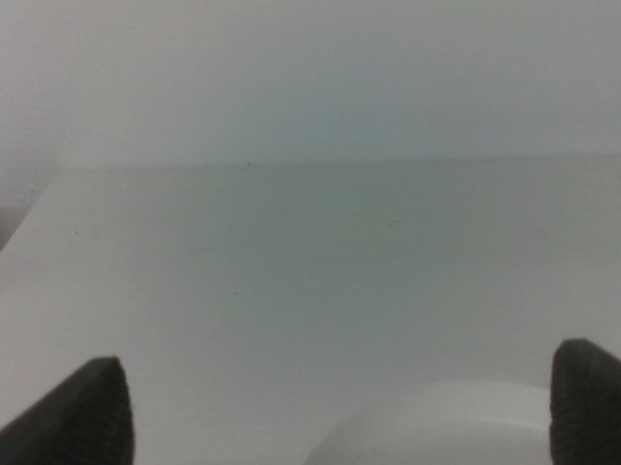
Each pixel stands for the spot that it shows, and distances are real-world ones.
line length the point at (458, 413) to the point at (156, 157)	40.2 cm.
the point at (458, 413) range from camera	36.1 cm.
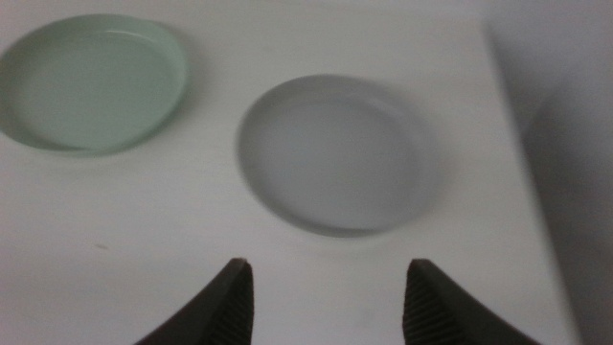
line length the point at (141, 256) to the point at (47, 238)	8.1 cm.
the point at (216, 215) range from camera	37.9 cm.
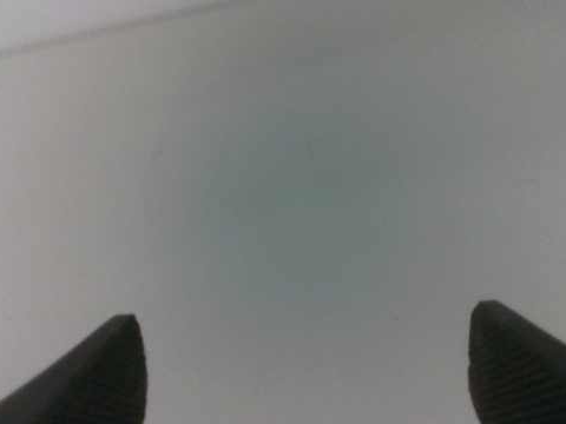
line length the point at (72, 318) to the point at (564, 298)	33.8 cm.
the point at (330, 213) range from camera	39.0 cm.
